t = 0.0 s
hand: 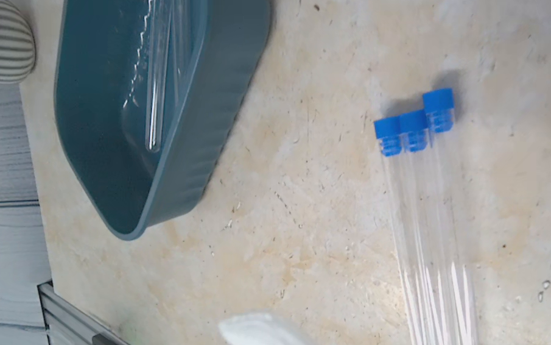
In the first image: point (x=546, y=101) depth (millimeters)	181
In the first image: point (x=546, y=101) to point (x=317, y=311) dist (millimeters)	205
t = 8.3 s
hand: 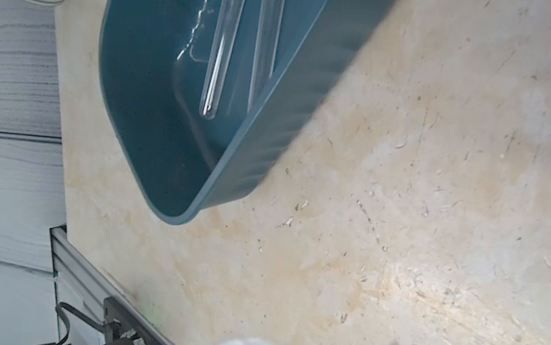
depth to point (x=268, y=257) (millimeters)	324
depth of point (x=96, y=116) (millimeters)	529
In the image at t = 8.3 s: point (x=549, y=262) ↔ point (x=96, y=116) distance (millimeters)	499
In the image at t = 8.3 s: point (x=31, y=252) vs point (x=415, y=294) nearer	point (x=415, y=294)
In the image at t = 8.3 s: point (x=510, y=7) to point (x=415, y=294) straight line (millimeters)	148
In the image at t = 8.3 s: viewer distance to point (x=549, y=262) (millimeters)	172
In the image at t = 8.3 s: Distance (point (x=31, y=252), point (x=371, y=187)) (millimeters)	626
